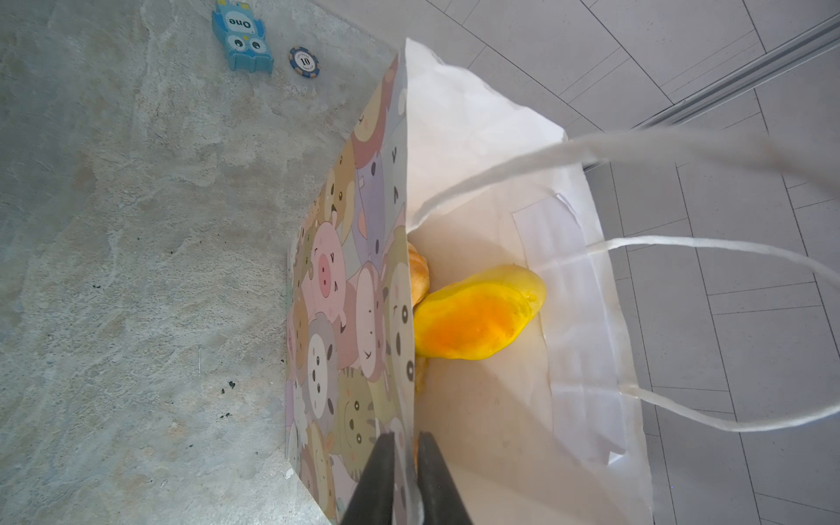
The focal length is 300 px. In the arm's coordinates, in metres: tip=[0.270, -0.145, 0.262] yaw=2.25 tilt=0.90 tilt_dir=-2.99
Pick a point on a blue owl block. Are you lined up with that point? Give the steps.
Blue owl block: pixel (240, 31)
Going straight down, the gripper lands at: (379, 433)
Offset right in the picture ≈ -0.080 m
Offset up in the picture ≈ 0.368 m
Picture right, in the arm's axes = (cos(yaw), sin(yaw)) = (cos(2.25), sin(2.25)) = (-0.628, 0.778)
Picture up, in the arm's axes = (-sin(yaw), cos(yaw)) = (-0.778, -0.628)
Move = offset right × picture right + offset up × picture up = -0.080 × (-0.628, 0.778) + 0.368 × (-0.778, -0.628) = (-0.236, -0.293) m
Target = tip + move = (0.270, -0.145) + (-0.236, -0.293) = (0.034, -0.438) m
Distance to move = √((-0.236)² + (-0.293)²) = 0.376 m
Lined up (within 0.02 m)? 0.376 ≥ 0.02, so no
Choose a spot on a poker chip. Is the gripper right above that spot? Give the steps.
Poker chip: pixel (302, 59)
Going straight down, the gripper lands at: (379, 433)
Offset right in the picture ≈ -0.011 m
Offset up in the picture ≈ 0.381 m
Picture right, in the arm's axes = (cos(yaw), sin(yaw)) = (cos(2.25), sin(2.25)) = (-0.628, 0.778)
Picture up, in the arm's axes = (-sin(yaw), cos(yaw)) = (-0.778, -0.628)
Move = offset right × picture right + offset up × picture up = -0.011 × (-0.628, 0.778) + 0.381 × (-0.778, -0.628) = (-0.290, -0.248) m
Target = tip + move = (0.270, -0.145) + (-0.290, -0.248) = (-0.020, -0.393) m
Distance to move = √((-0.290)² + (-0.248)²) = 0.382 m
Lined up (within 0.02 m)? 0.382 ≥ 0.02, so no
